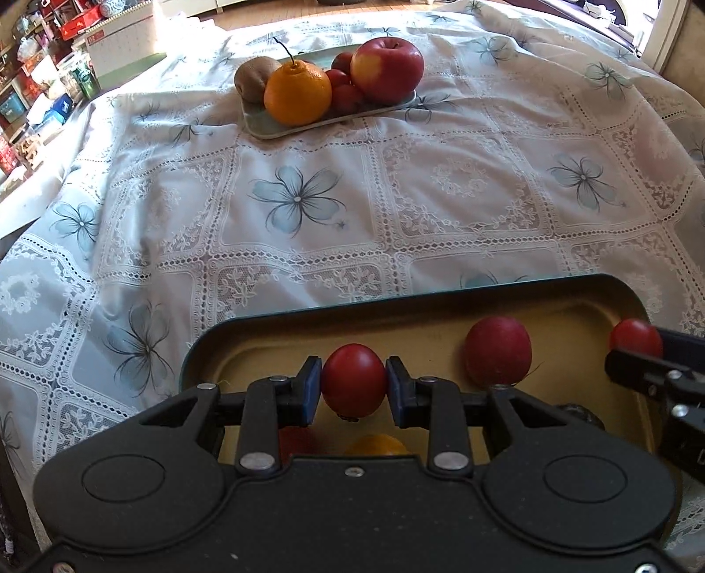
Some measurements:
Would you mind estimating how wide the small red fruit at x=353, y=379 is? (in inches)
Around 1.2 in
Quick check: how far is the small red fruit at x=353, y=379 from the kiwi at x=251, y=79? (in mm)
Around 323 mm
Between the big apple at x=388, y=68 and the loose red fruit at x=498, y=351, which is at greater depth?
The big apple
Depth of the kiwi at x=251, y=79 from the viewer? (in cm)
Around 28.9 cm
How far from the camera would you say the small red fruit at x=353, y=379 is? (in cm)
Around 13.3 cm
